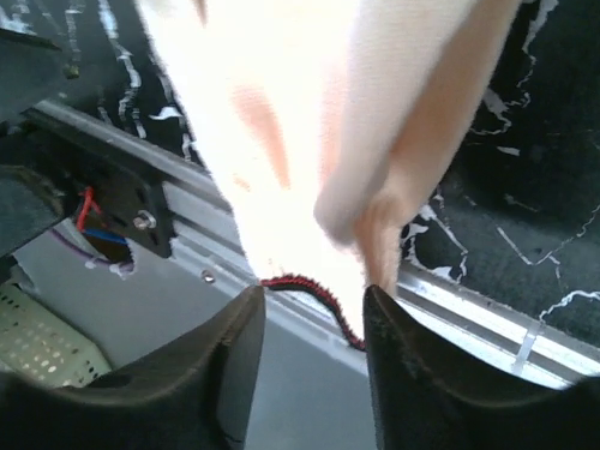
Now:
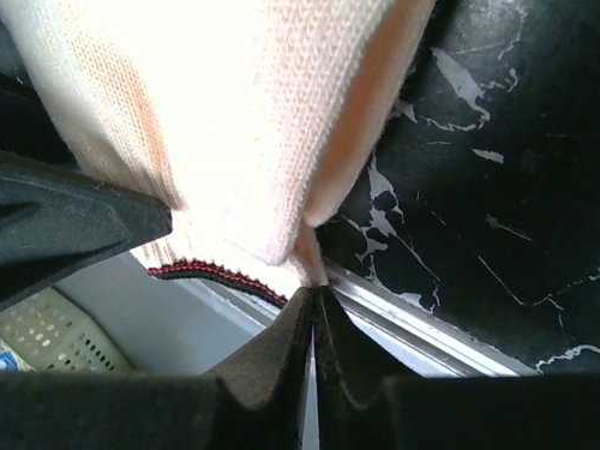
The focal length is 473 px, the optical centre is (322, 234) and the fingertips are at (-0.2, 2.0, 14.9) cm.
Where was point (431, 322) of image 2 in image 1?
[456, 291]
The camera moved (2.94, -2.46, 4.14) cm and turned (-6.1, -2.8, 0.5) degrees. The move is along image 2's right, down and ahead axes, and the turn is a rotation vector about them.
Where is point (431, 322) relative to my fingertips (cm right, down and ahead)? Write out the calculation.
In image 1: (456, 291)
Lens distortion: small
Corrected for the turn = (456, 291) rotated by (6.1, 2.8, -0.5) degrees = (481, 240)
Parallax in y = 240 − 322 = -82 px
Pixels from centre = 240 − 234 = 6 px
Depth = (focal length × move down − pixels from centre × move ahead) / parallax = (473 × (-2.46) − 6 × 4.14) / (-82) = (-1163.58 − 24.84) / (-82) = -1188.42 / (-82) = 14.5 cm
Right of the camera = (x − centre x) × depth / focal length = (431 − 322) × 14.5 / 473 = 3.3 cm
Down from the camera = (y − centre y) × depth / focal length = (322 − 234) × 14.5 / 473 = 2.7 cm
Offset = (right, down, depth) − fingertips = (3.3, 2.7, 14.5) − (-0.2, 2.0, 14.9) = (3.5, 0.7, -0.4) cm
Would closing now pinch that exact spot? maybe
